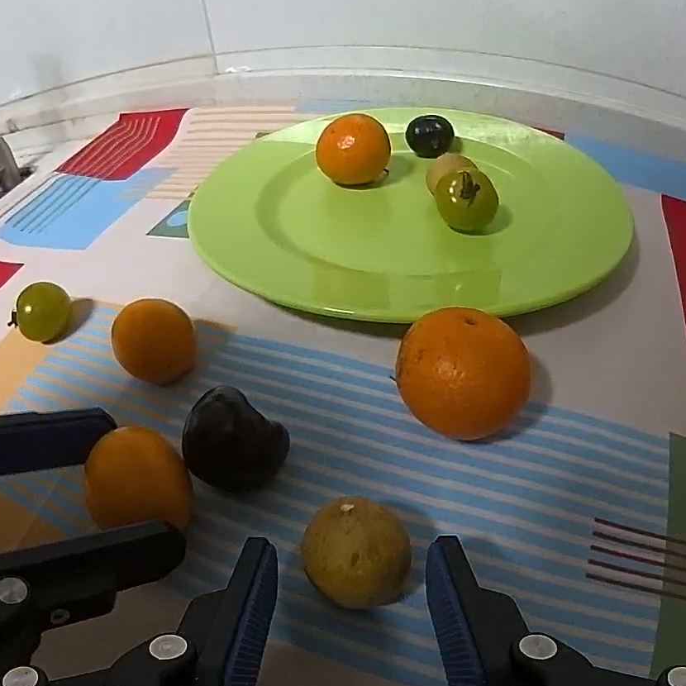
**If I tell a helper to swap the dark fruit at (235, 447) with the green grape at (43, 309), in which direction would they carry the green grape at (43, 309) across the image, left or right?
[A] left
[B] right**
B

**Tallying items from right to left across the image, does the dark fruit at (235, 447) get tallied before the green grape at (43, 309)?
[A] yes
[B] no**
A

